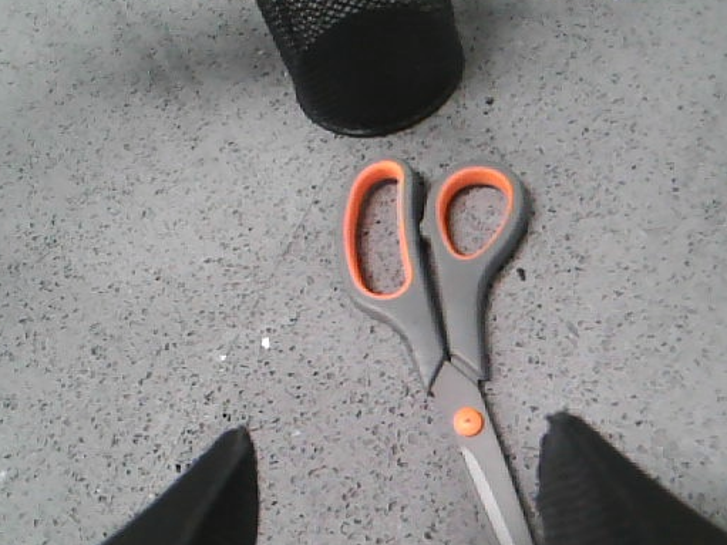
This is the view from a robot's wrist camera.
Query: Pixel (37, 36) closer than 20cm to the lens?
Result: no
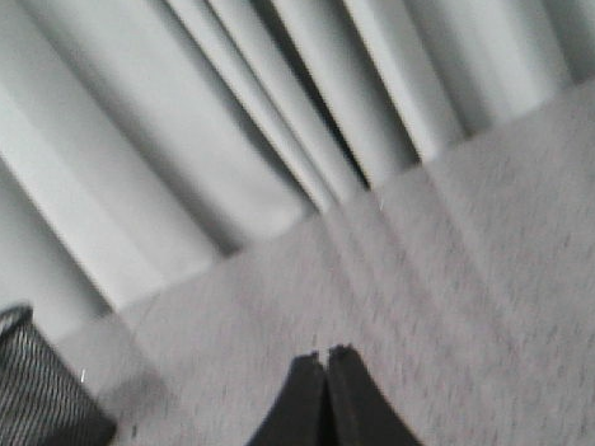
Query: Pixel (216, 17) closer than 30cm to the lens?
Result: no
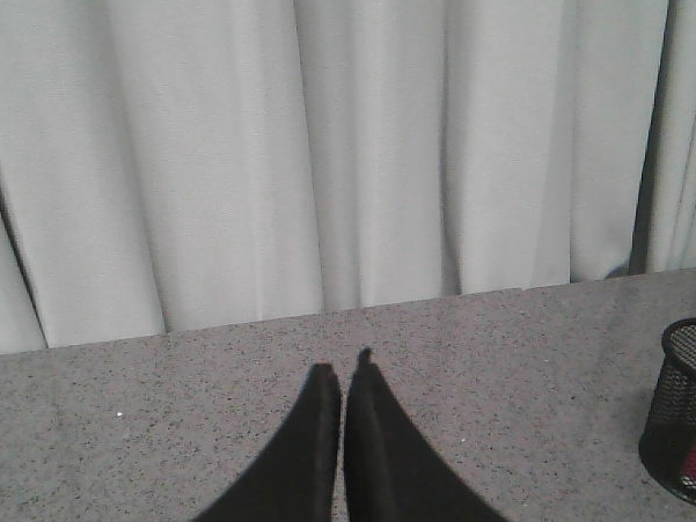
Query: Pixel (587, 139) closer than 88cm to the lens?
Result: yes
